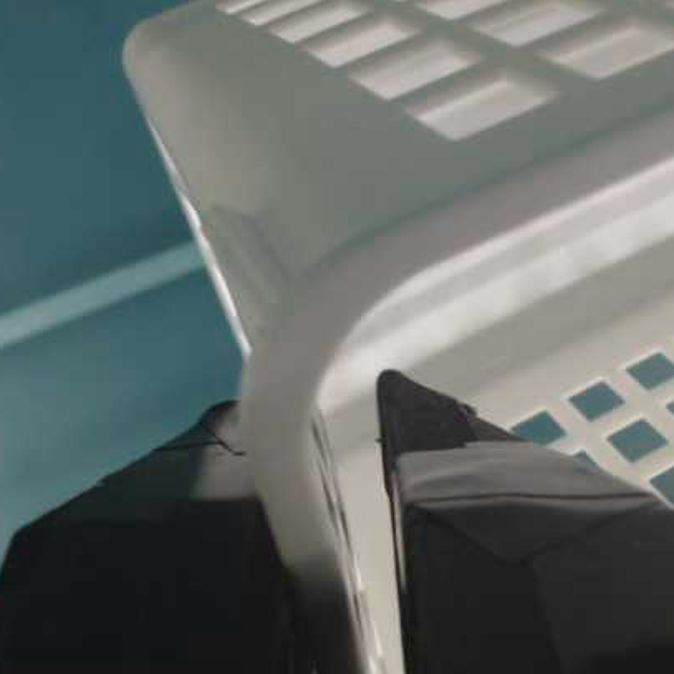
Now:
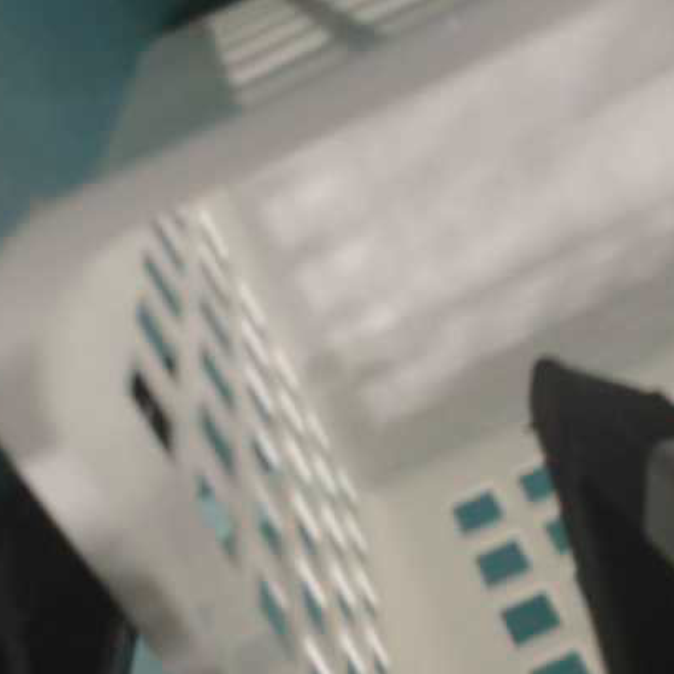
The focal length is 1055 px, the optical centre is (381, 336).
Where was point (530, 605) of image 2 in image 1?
[210, 381]
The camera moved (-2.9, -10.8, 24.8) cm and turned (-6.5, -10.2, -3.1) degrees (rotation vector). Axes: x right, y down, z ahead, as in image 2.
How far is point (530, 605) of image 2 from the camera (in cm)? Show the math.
Match in image 1: (210, 381)
Lens distortion: small
With the camera's turn undone = (210, 381) rotated by (6.5, 10.2, 3.1) degrees = (400, 257)
Disparity in y = 257 - 605 = -348 px
Pixels from centre = 257 - 336 = -79 px
Depth = (focal length * move down - pixels from centre * move ahead) / disparity = (1055 * (-10.8) - (-79) * 24.8) / (-348) = (-11394 - (-1959.2)) / (-348) = -9434.8 / (-348) = 27.1 cm
